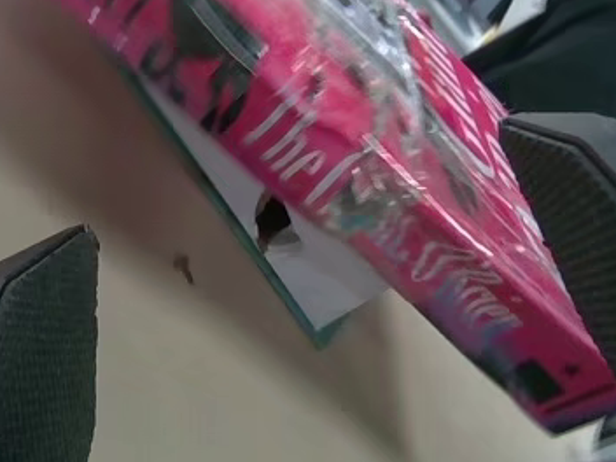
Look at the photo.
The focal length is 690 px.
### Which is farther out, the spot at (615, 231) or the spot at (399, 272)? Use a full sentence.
Between the spot at (615, 231) and the spot at (399, 272), the more distant from the lens is the spot at (399, 272).

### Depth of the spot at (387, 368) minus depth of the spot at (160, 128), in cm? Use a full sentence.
Compared with the spot at (160, 128), the spot at (387, 368) is farther from the lens by 4.9 cm.

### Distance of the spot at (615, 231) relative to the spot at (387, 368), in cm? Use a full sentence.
Taking depth into account, the spot at (387, 368) and the spot at (615, 231) are 18.5 cm apart.

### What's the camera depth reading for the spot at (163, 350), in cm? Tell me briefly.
The spot at (163, 350) sits 15.7 cm from the camera.

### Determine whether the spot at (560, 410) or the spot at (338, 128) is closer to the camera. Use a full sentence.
Comparing how far the spot at (560, 410) and the spot at (338, 128) are from the camera, the nearer is the spot at (338, 128).

